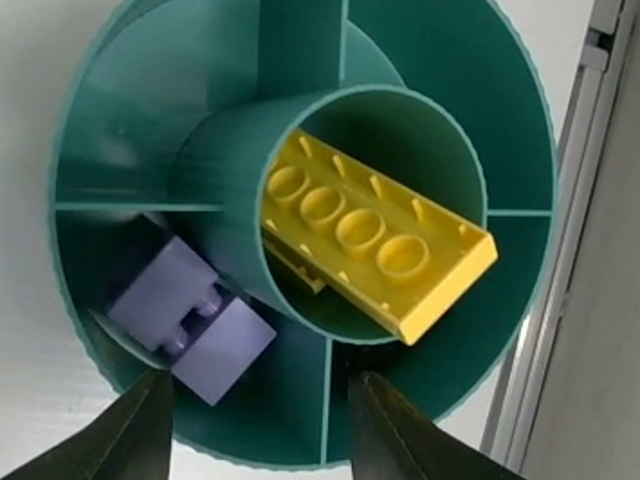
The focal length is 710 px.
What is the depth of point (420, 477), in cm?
8.8
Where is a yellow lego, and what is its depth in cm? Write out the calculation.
Pixel: (397, 253)
Edges: (332, 286), (401, 185)
Size in the image = √((401 − 332)² + (286 − 185)²) = 122 px
Physical size ≈ 3.2 cm
Distance from the camera = focal length × physical size ÷ size in the image = 710 × 3.2 ÷ 122 = 18.6 cm
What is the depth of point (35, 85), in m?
0.246
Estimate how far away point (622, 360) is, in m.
0.347
